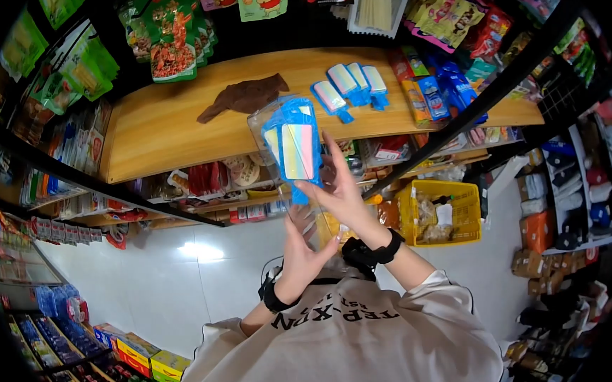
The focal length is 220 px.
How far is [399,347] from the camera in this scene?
0.184 m

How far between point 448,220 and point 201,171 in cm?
160.6

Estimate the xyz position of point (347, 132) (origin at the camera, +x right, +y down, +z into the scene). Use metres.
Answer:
(0.089, -0.124, 0.447)

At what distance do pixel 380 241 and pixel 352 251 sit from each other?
0.062 meters

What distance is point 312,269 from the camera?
315 mm

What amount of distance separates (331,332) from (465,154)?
1110mm

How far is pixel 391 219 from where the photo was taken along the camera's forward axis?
1.299 metres

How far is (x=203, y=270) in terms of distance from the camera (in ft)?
3.932

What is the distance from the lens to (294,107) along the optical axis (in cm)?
32.4

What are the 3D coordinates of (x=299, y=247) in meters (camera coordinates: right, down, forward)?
(-0.010, 0.085, 0.320)

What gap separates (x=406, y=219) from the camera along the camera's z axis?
120.2cm

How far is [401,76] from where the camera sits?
463 millimetres

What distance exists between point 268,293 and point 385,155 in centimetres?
45.7

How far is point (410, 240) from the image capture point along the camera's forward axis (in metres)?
1.152

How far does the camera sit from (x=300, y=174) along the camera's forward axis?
11.57 inches

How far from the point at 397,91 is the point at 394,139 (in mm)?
139

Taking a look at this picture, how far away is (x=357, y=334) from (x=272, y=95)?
1.513 feet

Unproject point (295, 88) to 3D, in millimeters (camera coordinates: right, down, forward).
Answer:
(-23, -236, 460)
